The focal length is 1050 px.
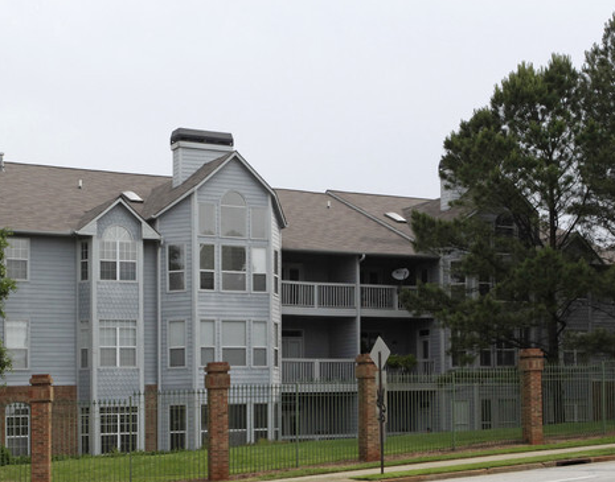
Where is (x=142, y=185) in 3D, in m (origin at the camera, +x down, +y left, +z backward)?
(-2.32, 6.89, -43.81)

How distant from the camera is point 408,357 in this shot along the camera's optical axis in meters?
42.0

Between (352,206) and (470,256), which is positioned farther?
(352,206)

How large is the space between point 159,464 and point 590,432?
13.1 m

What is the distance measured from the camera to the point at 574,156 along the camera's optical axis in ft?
125

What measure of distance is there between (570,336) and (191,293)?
1371 centimetres

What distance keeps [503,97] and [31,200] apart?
17.9 meters

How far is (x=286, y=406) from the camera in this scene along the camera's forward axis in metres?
41.8

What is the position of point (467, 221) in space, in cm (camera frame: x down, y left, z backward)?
(-71, -577, -3823)

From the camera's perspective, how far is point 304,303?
42.5 metres

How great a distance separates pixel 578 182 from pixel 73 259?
18.5m

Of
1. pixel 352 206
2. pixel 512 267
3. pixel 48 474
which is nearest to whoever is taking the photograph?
pixel 48 474

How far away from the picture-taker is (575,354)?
44474 mm

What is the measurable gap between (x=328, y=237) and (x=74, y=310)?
11230 millimetres

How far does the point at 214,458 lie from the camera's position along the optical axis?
24.6 meters

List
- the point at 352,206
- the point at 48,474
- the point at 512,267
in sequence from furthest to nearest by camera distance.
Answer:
the point at 352,206, the point at 512,267, the point at 48,474

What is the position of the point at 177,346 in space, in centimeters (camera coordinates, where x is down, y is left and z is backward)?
(391, 479, -3864)

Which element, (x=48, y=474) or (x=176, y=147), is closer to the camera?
(x=48, y=474)

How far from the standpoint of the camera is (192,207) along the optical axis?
3890cm

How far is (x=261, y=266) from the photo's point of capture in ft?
131

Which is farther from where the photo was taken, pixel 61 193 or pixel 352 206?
pixel 352 206

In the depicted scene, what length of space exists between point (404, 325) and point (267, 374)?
9.10 meters

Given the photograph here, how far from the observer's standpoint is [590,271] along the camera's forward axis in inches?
1437
